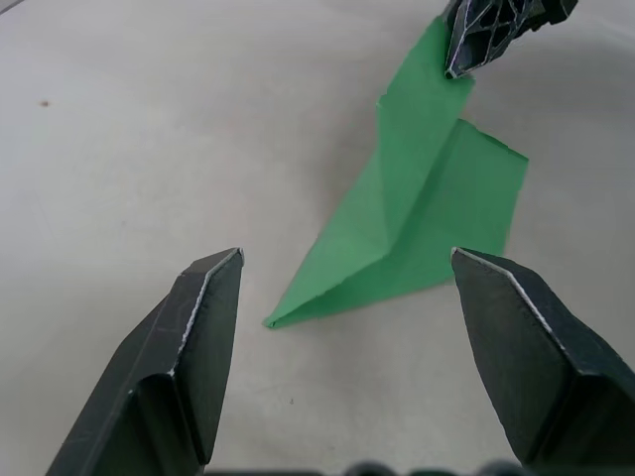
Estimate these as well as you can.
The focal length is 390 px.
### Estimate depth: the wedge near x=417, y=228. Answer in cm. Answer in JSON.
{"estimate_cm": 17.4}

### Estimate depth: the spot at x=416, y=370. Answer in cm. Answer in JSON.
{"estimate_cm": 14.1}

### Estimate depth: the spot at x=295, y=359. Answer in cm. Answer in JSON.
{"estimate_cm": 13.9}

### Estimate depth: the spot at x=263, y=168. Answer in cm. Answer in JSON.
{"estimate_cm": 18.8}

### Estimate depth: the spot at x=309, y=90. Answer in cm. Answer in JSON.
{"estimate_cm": 22.2}

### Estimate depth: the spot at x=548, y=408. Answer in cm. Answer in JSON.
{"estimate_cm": 6.1}

